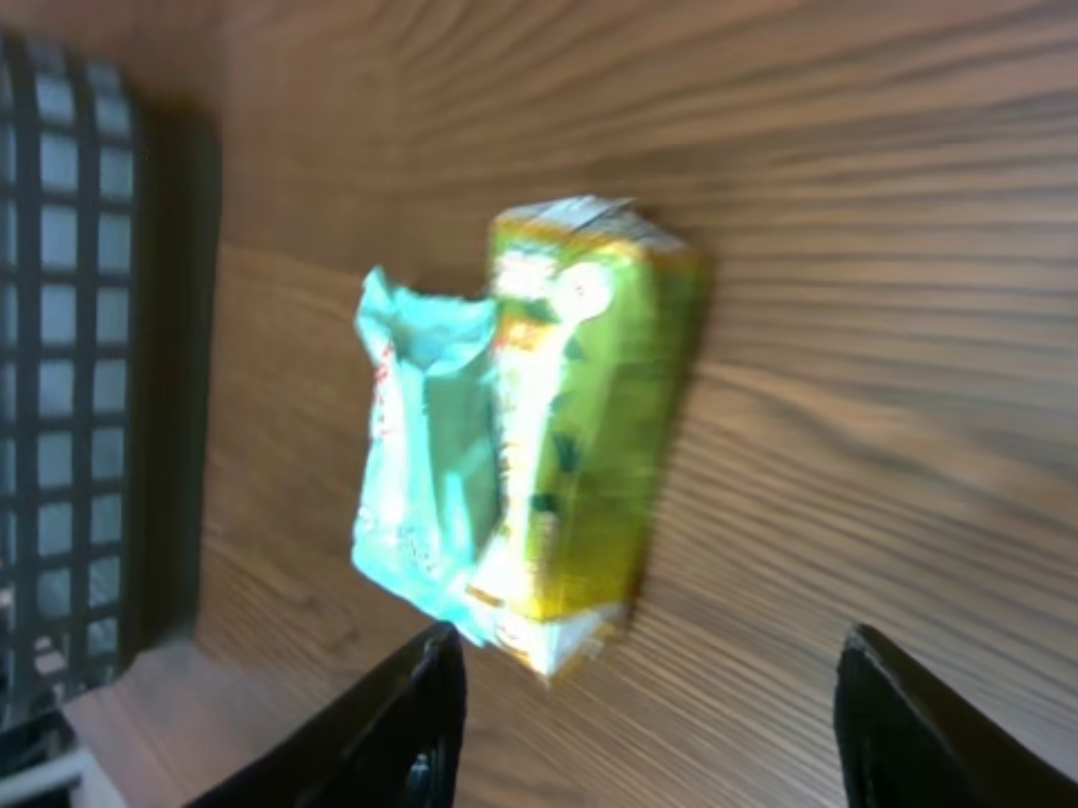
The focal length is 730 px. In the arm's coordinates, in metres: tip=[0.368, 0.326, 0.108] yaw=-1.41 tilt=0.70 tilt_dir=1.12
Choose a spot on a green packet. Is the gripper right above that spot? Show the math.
Green packet: pixel (596, 279)
Where the gripper would land: (899, 518)
Offset right in the image ≈ -0.066 m
Offset up in the image ≈ 0.061 m
Image right, in the arm's axes = (cos(yaw), sin(yaw)) = (cos(-1.41), sin(-1.41)) = (0.160, -0.987)
Image up, in the arm's axes = (-sin(yaw), cos(yaw)) = (0.987, 0.160)
Move = offset right × image right + offset up × image up = -0.066 × (0.160, -0.987) + 0.061 × (0.987, 0.160) = (0.050, 0.075) m
Target = tip + move = (0.368, 0.326) + (0.050, 0.075) = (0.418, 0.401) m
Distance to move = √(0.050² + 0.075²) = 0.090 m
Lined up (within 0.02 m)? 0.090 ≥ 0.02, so no
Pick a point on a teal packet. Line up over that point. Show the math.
Teal packet: pixel (425, 517)
Where the gripper would land: (899, 518)
Offset right in the image ≈ -0.153 m
Offset up in the image ≈ -0.014 m
Image right, in the arm's axes = (cos(yaw), sin(yaw)) = (cos(-1.41), sin(-1.41)) = (0.160, -0.987)
Image up, in the arm's axes = (-sin(yaw), cos(yaw)) = (0.987, 0.160)
Move = offset right × image right + offset up × image up = -0.153 × (0.160, -0.987) + (-0.014) × (0.987, 0.160) = (-0.038, 0.149) m
Target = tip + move = (0.368, 0.326) + (-0.038, 0.149) = (0.330, 0.475) m
Distance to move = √((-0.038)² + 0.149²) = 0.154 m
Lined up before the move (within 0.02 m)? 0.154 ≥ 0.02, so no
